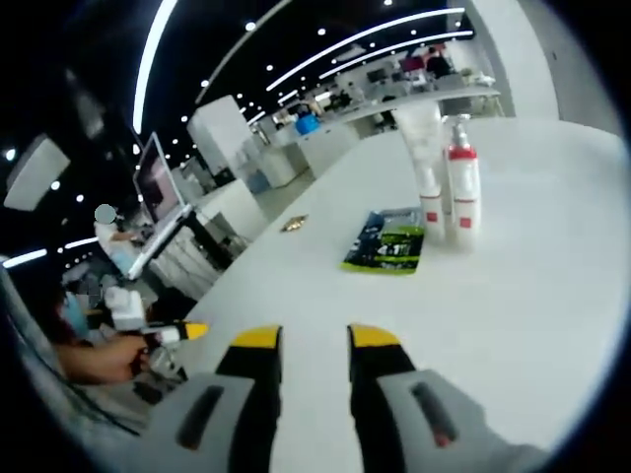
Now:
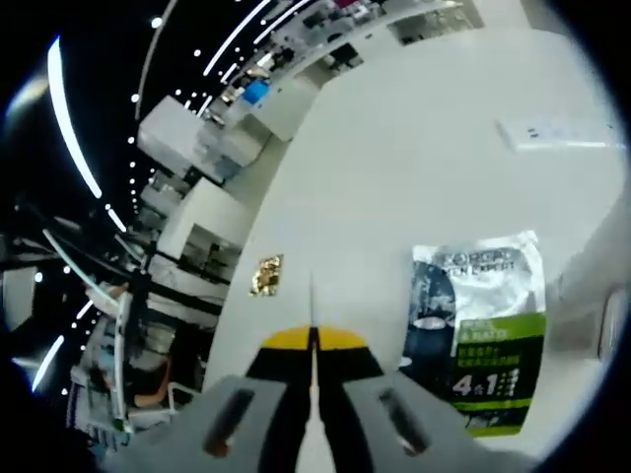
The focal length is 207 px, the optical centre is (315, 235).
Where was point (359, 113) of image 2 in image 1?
[373, 161]
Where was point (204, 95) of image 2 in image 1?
[259, 108]
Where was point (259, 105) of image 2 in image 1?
[306, 138]
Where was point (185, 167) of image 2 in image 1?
[221, 165]
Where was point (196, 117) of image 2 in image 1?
[246, 125]
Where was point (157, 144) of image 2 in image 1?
[204, 134]
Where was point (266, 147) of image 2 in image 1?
[298, 177]
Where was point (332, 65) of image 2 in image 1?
[379, 123]
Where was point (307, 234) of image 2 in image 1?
[324, 207]
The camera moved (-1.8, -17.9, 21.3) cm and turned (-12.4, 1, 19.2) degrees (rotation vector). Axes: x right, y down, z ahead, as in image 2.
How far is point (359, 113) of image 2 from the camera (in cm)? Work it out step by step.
Same point in image 1: (373, 161)
Lens distortion: too large to triangulate
Depth by eye: about 35.1 cm
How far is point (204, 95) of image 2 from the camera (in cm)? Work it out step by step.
Same point in image 1: (259, 108)
Lens distortion: too large to triangulate
Depth by eye: about 374.3 cm
